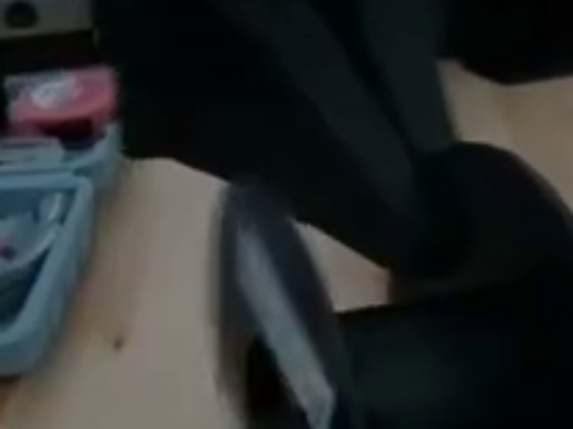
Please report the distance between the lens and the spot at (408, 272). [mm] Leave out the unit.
134
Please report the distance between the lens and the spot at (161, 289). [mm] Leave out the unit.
383
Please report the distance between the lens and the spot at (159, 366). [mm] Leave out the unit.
343
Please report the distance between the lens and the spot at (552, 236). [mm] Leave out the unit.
122
